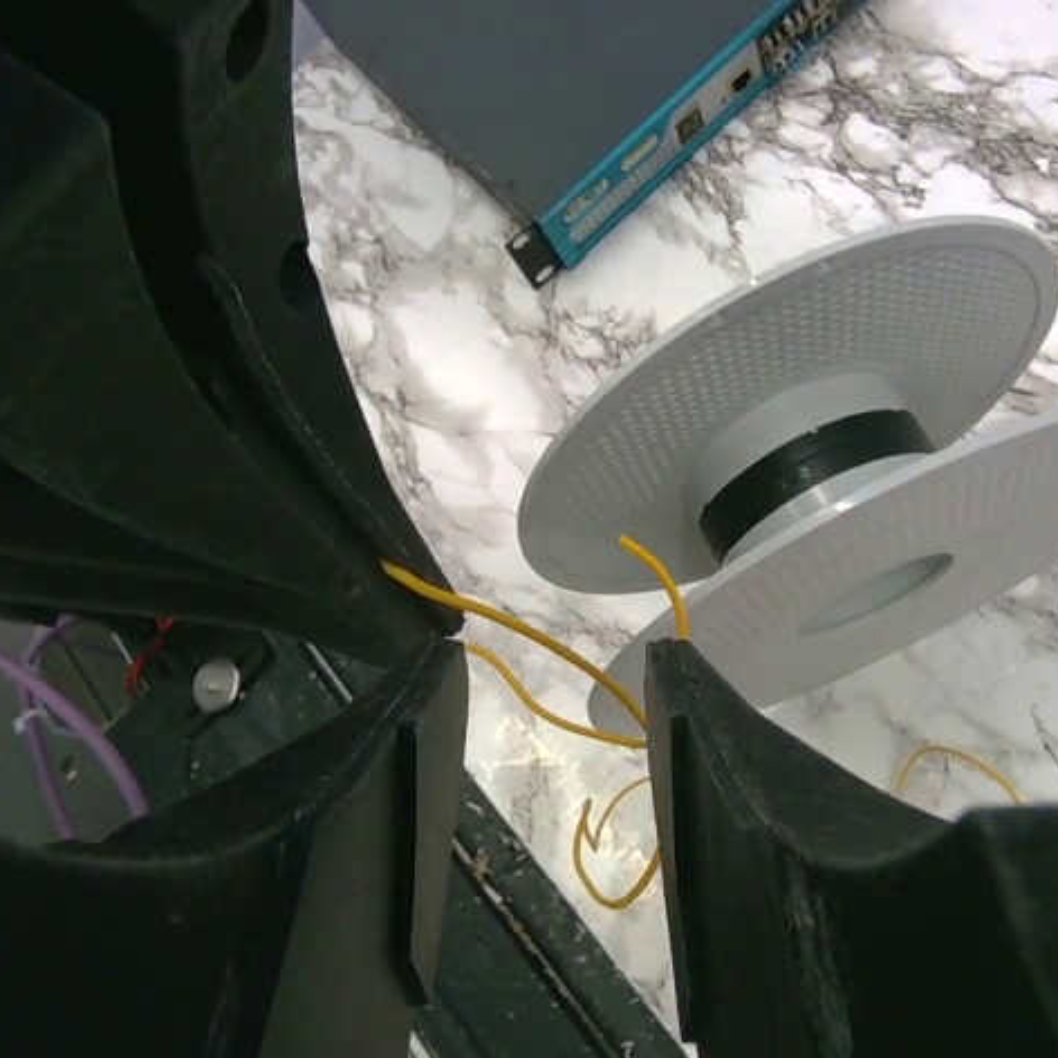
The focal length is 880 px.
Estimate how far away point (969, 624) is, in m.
0.366
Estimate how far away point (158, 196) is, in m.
0.083
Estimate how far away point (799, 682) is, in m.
0.348
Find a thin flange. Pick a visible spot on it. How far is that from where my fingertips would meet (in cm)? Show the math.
Where the fingertips would meet: pixel (554, 659), depth: about 14.9 cm
Thin flange: pixel (940, 303), depth: about 26.3 cm
Forward = object depth - fingertip depth = 26.3 - 14.9 = 11.4 cm
Right of the fingertips: about 11.1 cm
Down from the fingertips: about -9.1 cm
Total distance = sqrt(forward^2 + right^2 + down^2) = sqrt(11.4^2 + 11.1^2 + (-9.1)^2) = 18.3 cm
